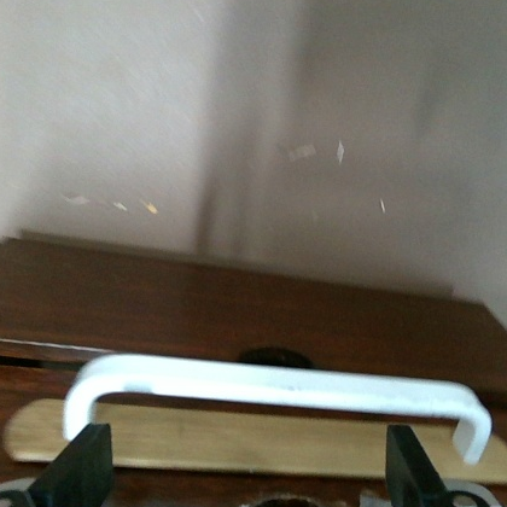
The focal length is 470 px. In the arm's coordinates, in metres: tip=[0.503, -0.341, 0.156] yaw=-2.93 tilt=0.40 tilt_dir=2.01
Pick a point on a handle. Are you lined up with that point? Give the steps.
Handle: pixel (277, 388)
Going straight down, the gripper lands at: (238, 239)
Error right in the picture ≈ 0.012 m
Error up in the picture ≈ 0.012 m, after correcting for the viewing angle (in raw pixels, the point is below the landing spot)
Picture right, in the arm's axes = (cos(yaw), sin(yaw)) = (cos(-2.93), sin(-2.93)) = (-0.978, -0.210)
Picture up, in the arm's axes = (-sin(yaw), cos(yaw)) = (0.210, -0.978)
Move = error right · picture right + error up · picture up = 0.012 · (-0.978, -0.210) + 0.012 · (0.210, -0.978) = (-0.009, -0.014) m
New position = tip + move = (0.503, -0.341) + (-0.009, -0.014) = (0.494, -0.355) m
Distance to move = √((-0.009)² + (-0.014)²) = 0.017 m
Lined up (within 0.02 m)? 0.017 < 0.02, so yes
